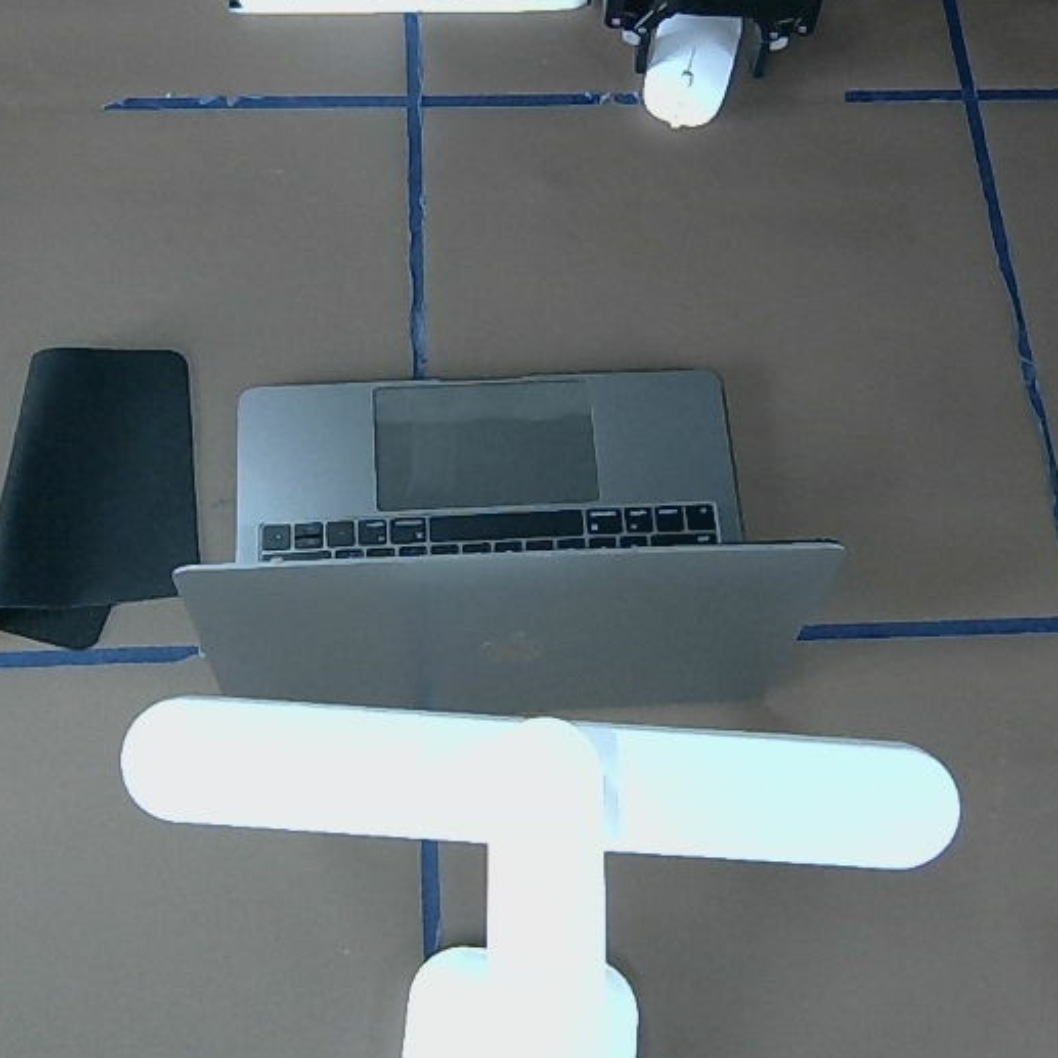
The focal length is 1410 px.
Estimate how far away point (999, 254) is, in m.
0.967
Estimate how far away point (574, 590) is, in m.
0.655
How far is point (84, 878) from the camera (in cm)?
77.7
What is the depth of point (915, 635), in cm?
85.0
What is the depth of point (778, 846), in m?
0.462
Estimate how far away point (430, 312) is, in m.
0.925
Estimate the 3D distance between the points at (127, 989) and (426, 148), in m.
0.566
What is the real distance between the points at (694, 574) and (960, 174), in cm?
48.9
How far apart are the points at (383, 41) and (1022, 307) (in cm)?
48.5
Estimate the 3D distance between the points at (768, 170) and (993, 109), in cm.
17.8
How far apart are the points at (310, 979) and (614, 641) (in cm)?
24.8
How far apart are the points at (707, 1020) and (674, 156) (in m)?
0.565
